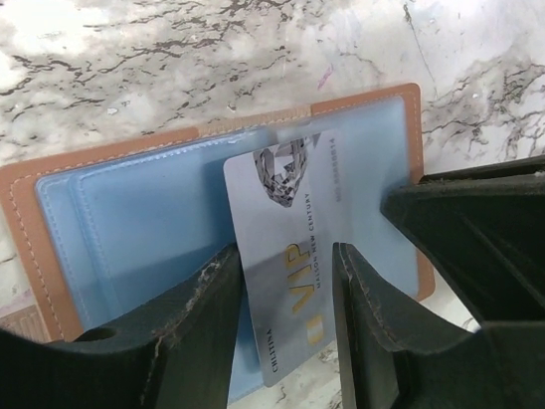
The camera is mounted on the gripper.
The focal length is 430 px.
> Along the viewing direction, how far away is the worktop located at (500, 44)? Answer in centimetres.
The depth is 20.8 centimetres.
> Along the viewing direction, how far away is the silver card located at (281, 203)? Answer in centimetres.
Maybe 15.1 centimetres.
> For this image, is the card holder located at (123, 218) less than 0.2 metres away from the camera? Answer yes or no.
Yes
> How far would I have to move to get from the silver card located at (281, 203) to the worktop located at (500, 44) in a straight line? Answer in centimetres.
Roughly 15.0 centimetres in a straight line.
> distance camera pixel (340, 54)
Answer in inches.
The depth is 6.5 inches.
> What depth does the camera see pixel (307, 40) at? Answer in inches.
It's 6.3 inches away.
